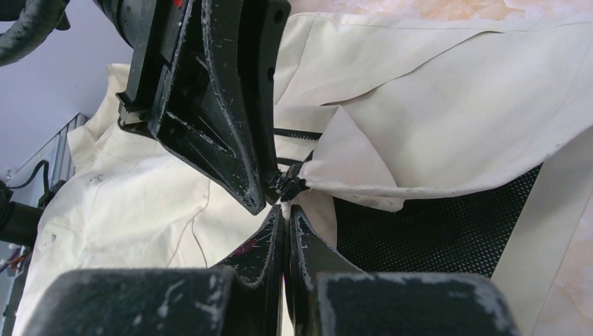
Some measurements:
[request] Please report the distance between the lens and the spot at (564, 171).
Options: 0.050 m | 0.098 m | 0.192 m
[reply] 0.192 m
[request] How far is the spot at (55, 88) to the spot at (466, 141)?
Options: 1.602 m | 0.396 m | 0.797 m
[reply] 0.797 m
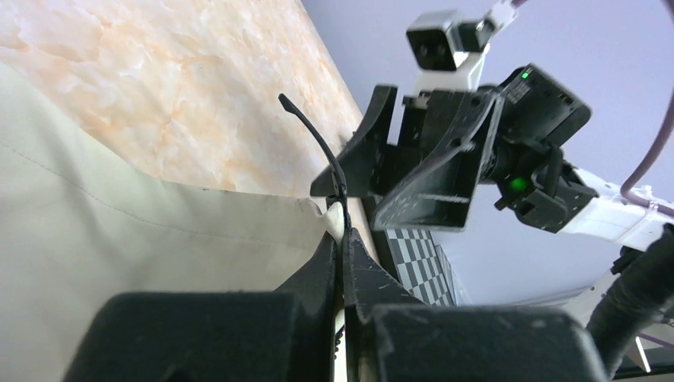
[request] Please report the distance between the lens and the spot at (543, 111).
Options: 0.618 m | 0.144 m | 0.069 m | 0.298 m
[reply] 0.298 m
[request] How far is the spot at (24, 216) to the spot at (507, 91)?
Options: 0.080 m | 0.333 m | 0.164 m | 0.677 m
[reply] 0.333 m
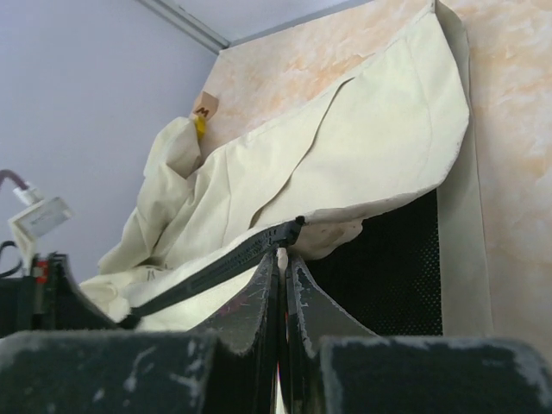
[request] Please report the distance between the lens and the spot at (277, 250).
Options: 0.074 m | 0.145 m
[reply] 0.145 m
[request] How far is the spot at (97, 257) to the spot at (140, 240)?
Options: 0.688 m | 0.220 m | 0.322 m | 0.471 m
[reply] 0.322 m
